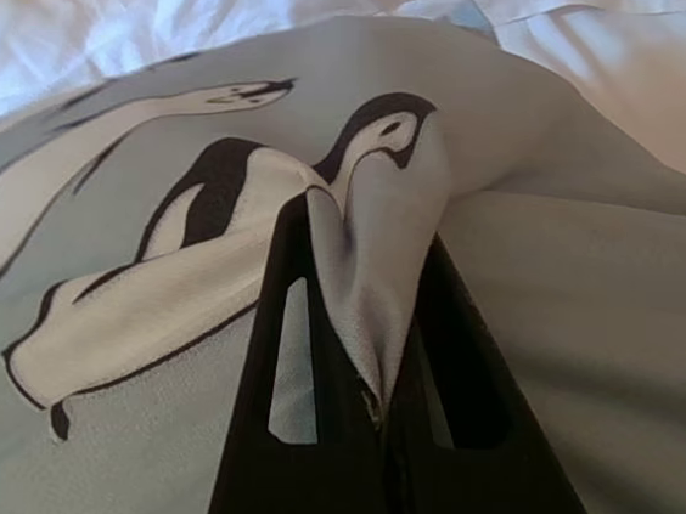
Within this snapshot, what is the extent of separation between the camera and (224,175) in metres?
0.164

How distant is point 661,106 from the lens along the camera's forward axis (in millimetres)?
576

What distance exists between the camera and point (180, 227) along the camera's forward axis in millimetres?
163

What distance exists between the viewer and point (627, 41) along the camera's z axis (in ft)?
1.974

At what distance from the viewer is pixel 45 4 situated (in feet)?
2.251

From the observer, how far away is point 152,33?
653 millimetres

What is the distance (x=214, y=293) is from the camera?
14.3cm

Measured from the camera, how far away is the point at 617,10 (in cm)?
61.2

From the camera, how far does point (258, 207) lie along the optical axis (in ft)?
0.492
